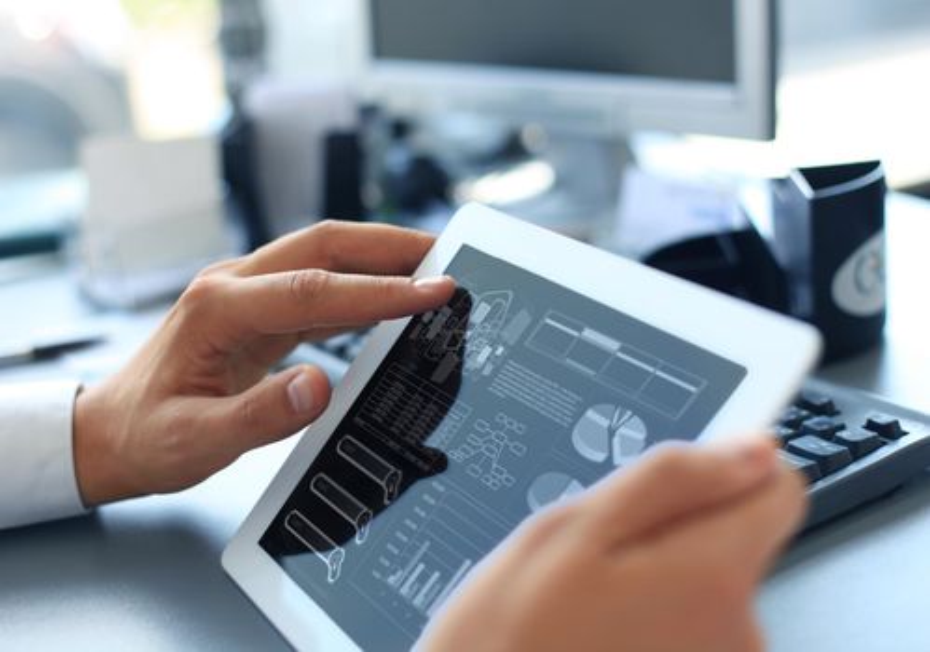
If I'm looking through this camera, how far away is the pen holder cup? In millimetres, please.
940 millimetres or so.
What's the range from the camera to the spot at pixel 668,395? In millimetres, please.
Somewhere near 707 millimetres.
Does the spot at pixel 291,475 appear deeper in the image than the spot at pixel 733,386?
Yes
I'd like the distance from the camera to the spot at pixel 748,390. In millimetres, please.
Roughly 679 millimetres.
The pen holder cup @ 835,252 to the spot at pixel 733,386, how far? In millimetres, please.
Roughly 276 millimetres.
